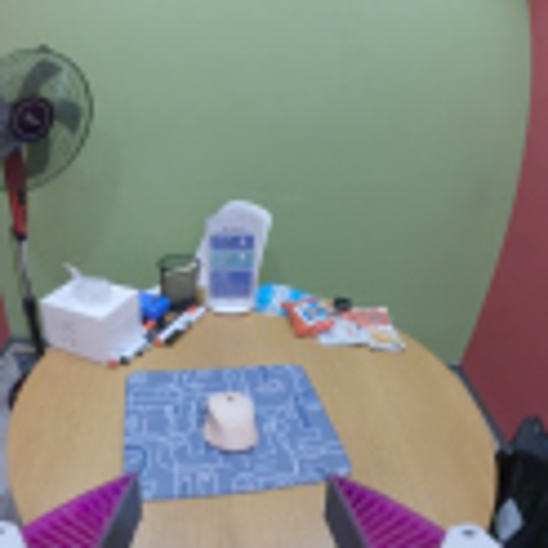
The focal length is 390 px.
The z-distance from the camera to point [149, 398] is 1.8 ft.
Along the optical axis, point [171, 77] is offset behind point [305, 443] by 2.6 ft.
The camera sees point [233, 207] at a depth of 4.4 ft.
